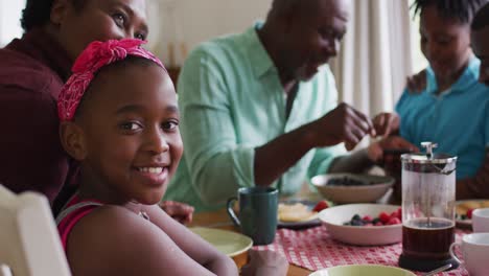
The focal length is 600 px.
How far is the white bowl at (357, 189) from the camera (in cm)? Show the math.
Opposite edges: (310, 182), (393, 182)
Real size ≈ 21.8 cm
Size in the image = 393 − 310 = 83 px
Depth = focal length × real size / size in the image = 600 × 21.8 / 83 = 157.6 cm
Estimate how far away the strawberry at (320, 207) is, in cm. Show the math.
Opposite edges: (312, 210), (328, 202)
Real size ≈ 4.4 cm
Size in the image = √((328 − 312)² + (210 − 202)²) = 18 px
Depth = focal length × real size / size in the image = 600 × 4.4 / 18 = 146.7 cm
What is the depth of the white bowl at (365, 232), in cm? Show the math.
Opposite edges: (322, 224), (401, 224)
Real size ≈ 15.9 cm
Size in the image = 401 − 322 = 79 px
Depth = focal length × real size / size in the image = 600 × 15.9 / 79 = 120.8 cm
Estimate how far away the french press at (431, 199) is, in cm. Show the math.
Opposite edges: (428, 141), (427, 271)
Real size ≈ 24.0 cm
Size in the image = √((428 − 427)² + (271 − 141)²) = 130 px
Depth = focal length × real size / size in the image = 600 × 24.0 / 130 = 110.8 cm
